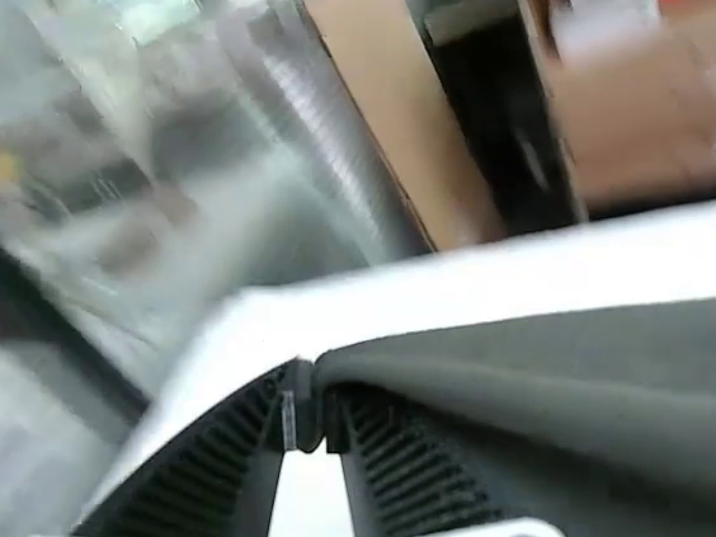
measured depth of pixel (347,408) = 111 mm.
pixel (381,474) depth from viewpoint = 93 mm.
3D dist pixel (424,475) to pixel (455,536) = 18 mm.
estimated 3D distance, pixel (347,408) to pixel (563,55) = 1555 mm.
